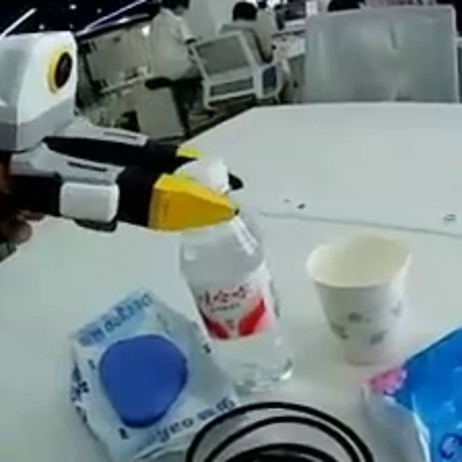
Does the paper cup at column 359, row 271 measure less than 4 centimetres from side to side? No
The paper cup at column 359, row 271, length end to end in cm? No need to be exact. About 10 centimetres
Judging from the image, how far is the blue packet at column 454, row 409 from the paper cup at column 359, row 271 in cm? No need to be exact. About 12 centimetres
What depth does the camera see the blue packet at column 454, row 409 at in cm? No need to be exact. About 25 centimetres
